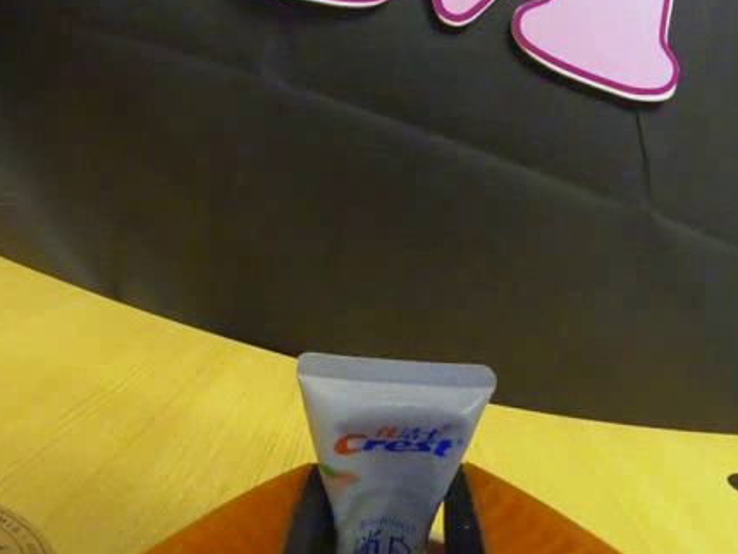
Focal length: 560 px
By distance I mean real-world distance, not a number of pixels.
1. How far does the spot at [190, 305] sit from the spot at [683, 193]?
approx 45.5 cm
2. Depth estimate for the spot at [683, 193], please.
Approximately 41.3 cm.
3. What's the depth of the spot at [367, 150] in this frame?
Around 41.4 cm.
